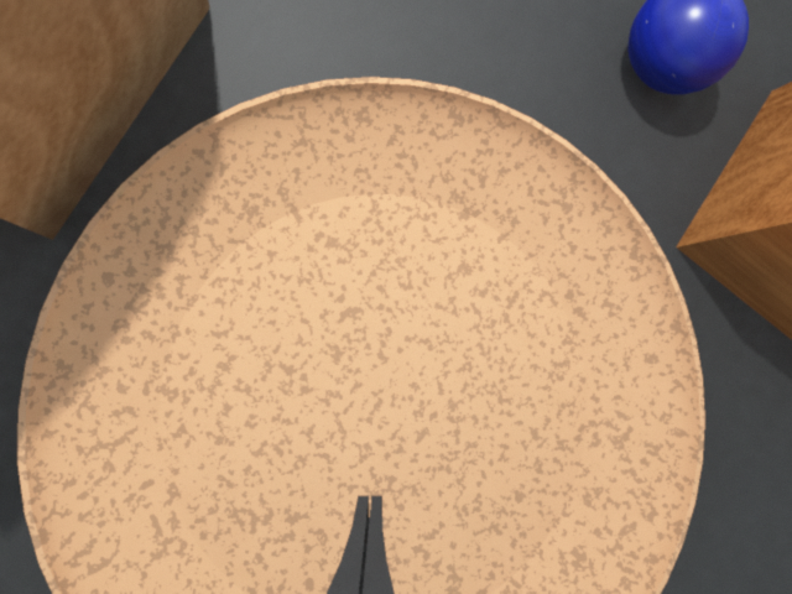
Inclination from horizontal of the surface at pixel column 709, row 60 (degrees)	49
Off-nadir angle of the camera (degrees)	12
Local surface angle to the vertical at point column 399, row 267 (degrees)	90
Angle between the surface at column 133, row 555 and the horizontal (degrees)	27
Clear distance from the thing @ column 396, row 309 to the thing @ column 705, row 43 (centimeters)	4.5
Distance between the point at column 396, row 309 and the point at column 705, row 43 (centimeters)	13.9
